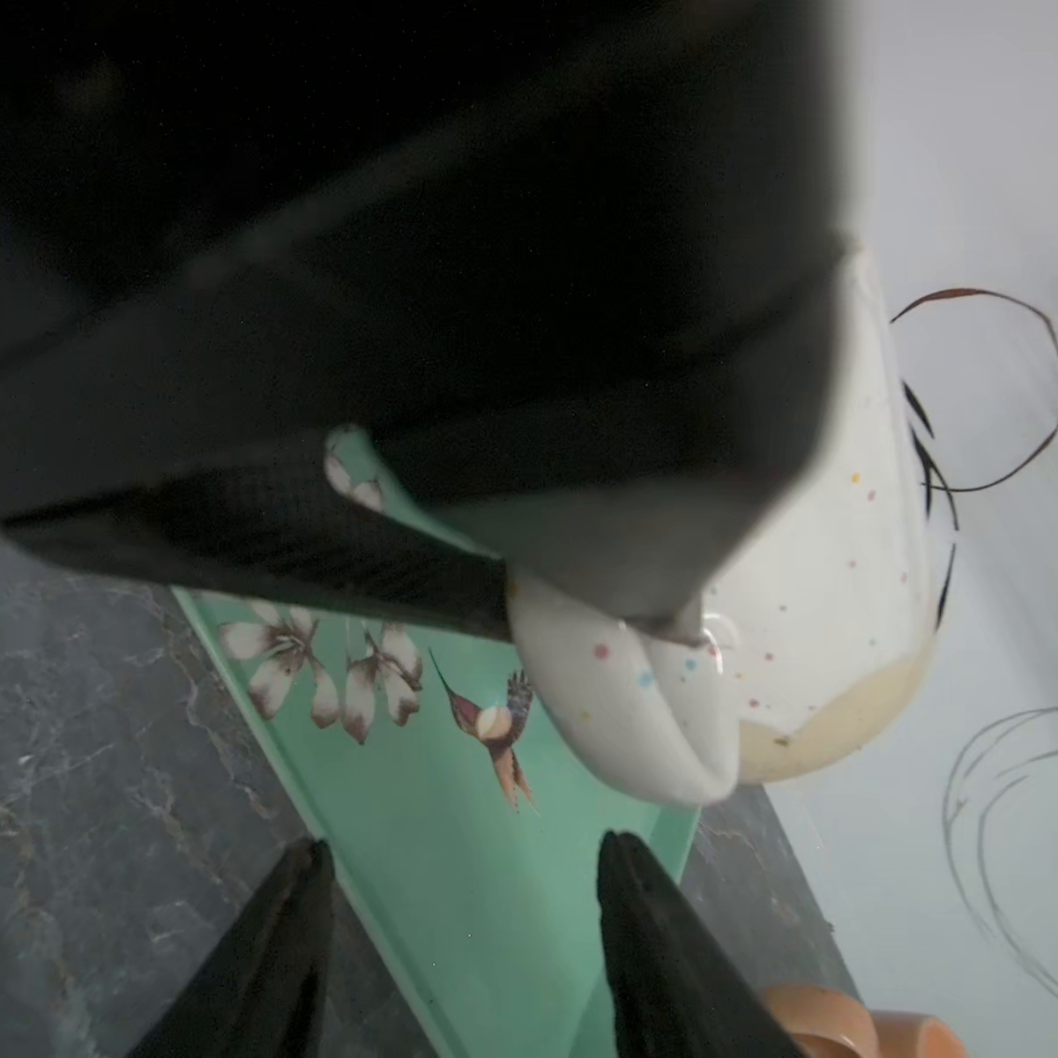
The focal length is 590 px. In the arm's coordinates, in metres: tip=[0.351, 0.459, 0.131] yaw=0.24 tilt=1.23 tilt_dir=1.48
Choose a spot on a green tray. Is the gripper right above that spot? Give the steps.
Green tray: pixel (464, 872)
Spot straight below the gripper: (170, 922)
Offset right in the image ≈ 0.104 m
Offset up in the image ≈ 0.020 m
Image right, in the arm's axes = (cos(yaw), sin(yaw)) = (cos(0.24), sin(0.24)) = (0.971, 0.238)
Image up, in the arm's axes = (-sin(yaw), cos(yaw)) = (-0.238, 0.971)
Move = offset right × image right + offset up × image up = 0.104 × (0.971, 0.238) + 0.020 × (-0.238, 0.971) = (0.096, 0.044) m
Goal = tip + move = (0.351, 0.459) + (0.096, 0.044) = (0.447, 0.503) m
Length of the move = √(0.096² + 0.044²) = 0.106 m
Lined up (within 0.02 m)? 0.106 ≥ 0.02, so no
